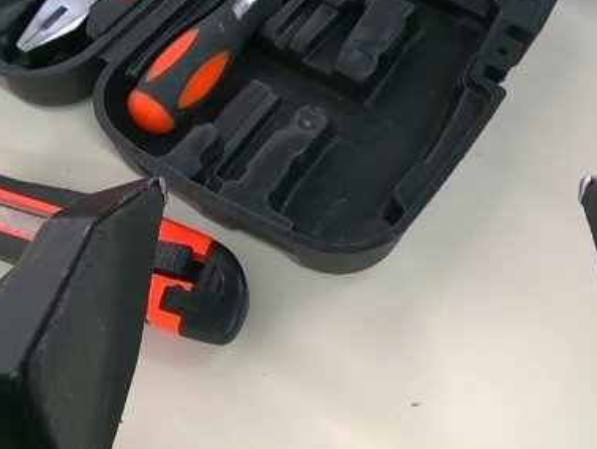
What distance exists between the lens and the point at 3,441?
0.064 m

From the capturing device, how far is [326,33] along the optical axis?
27.8 cm

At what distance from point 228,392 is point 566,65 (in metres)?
0.217

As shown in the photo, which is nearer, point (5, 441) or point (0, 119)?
point (5, 441)

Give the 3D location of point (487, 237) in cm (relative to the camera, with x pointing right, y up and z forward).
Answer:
(7.7, -0.5, 25.4)

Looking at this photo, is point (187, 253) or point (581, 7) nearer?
point (187, 253)

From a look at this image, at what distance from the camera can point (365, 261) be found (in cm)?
23.6

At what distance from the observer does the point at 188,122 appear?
10.35 inches

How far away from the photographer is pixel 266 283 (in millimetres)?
245

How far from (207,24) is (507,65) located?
13.0cm

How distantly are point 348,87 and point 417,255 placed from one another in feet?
0.260

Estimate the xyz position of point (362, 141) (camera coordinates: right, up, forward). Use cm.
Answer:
(2.7, 3.5, 26.2)

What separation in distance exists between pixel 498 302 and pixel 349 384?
6.6cm

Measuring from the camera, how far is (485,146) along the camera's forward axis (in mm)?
273

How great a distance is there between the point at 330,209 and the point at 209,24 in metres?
0.099

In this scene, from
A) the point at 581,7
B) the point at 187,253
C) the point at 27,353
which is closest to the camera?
the point at 27,353

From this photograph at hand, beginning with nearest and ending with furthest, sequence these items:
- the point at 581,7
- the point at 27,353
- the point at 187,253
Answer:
the point at 27,353, the point at 187,253, the point at 581,7

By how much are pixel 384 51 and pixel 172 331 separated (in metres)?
0.146

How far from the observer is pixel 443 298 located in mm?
243

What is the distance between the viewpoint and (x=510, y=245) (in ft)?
0.827

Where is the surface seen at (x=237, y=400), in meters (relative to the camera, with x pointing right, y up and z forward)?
(-0.021, -0.062, 0.227)

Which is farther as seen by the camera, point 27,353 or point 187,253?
point 187,253

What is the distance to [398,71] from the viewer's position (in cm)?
28.0
